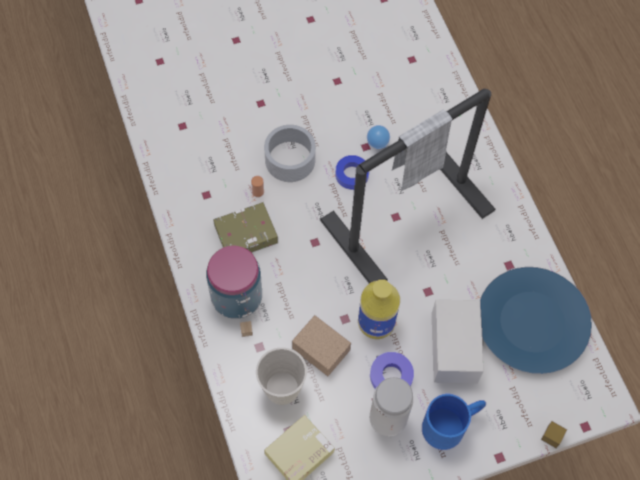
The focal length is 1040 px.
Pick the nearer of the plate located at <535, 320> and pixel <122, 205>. The plate located at <535, 320>
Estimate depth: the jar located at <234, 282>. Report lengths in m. 1.65 meters
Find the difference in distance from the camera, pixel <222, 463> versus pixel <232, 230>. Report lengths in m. 0.72 meters
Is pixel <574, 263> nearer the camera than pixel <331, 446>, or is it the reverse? Pixel <331, 446>
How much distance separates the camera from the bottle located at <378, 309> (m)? 1.64 meters
